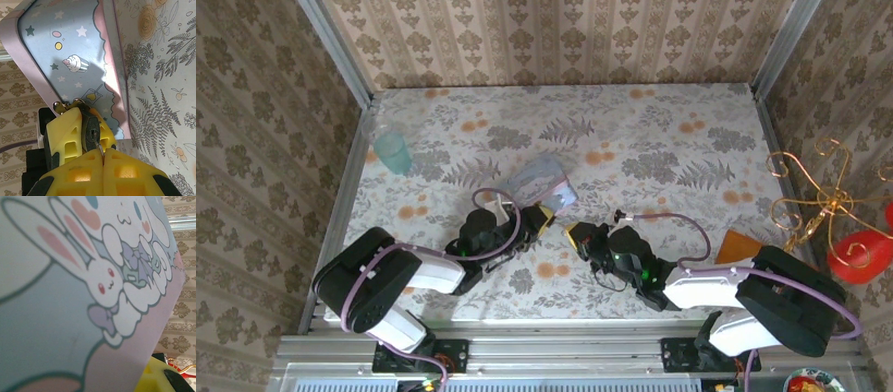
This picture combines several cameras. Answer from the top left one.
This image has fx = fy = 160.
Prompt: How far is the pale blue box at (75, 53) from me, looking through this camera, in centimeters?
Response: ~11.3cm

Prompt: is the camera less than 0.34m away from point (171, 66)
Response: Yes

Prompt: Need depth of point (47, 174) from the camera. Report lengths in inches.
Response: ~2.7in

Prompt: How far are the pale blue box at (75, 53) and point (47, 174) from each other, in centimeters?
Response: ~7.9cm

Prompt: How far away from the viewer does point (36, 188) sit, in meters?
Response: ~0.059m

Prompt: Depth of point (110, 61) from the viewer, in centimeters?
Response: ~11.7cm

